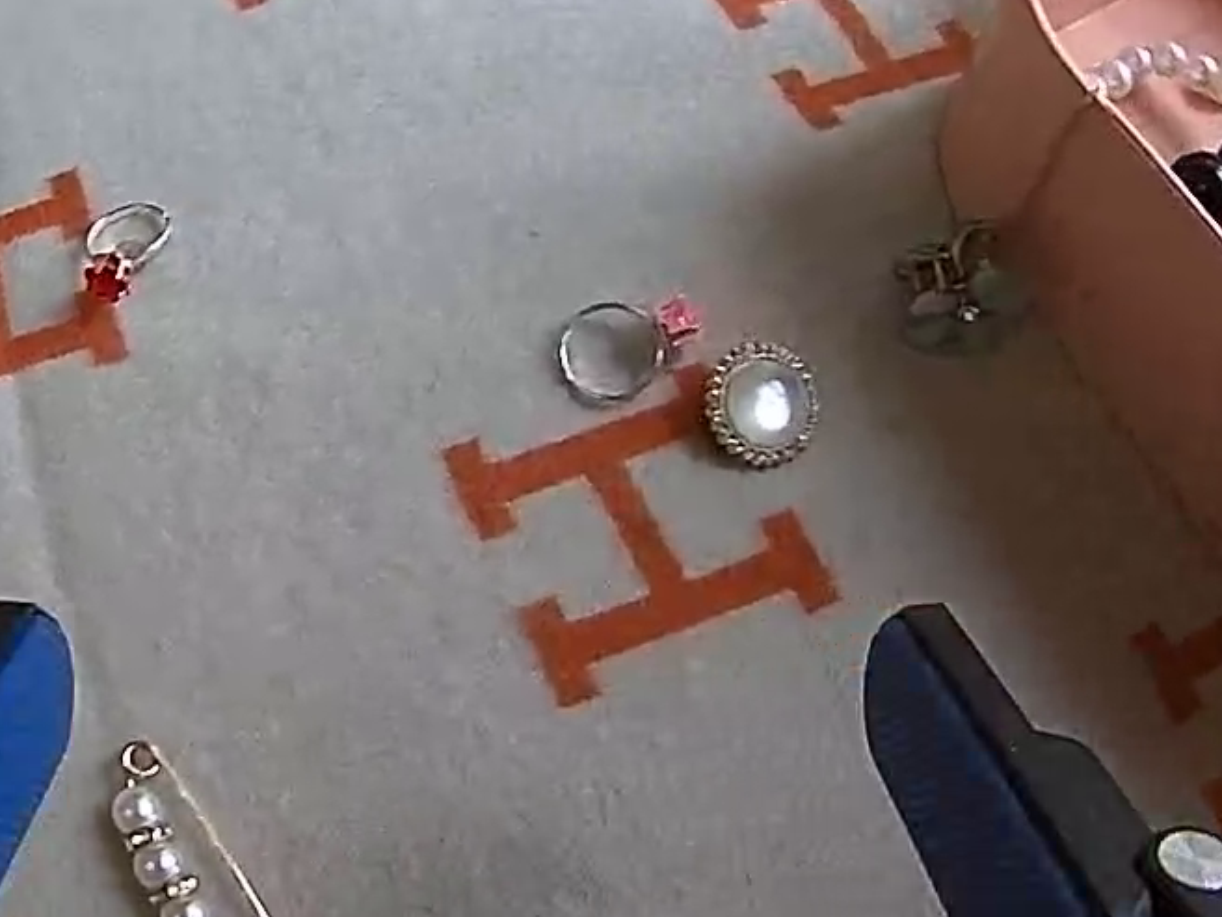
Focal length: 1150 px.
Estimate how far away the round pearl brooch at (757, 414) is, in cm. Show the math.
Physical span ≈ 2.0 cm
Opposite edges: (747, 468), (772, 344)
Span in the image = sqrt((772 - 747)^2 + (468 - 344)^2) = 126 px
Distance from the camera = focal length * physical span / span in the image = 1150 * 2.0 / 126 = 18.3 cm
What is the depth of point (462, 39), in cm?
21.8
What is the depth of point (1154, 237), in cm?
14.5
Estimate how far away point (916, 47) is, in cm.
21.0
